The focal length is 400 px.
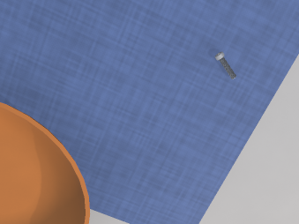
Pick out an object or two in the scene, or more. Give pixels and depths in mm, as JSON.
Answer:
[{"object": "bolt", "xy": [225, 64], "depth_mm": 261}]

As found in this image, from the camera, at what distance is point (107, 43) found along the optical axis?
268 millimetres

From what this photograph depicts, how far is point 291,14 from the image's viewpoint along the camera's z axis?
250 mm

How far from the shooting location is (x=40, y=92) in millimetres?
284

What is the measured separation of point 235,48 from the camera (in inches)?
10.29

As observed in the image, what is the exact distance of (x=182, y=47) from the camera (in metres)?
0.264

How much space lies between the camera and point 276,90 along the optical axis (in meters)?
0.268
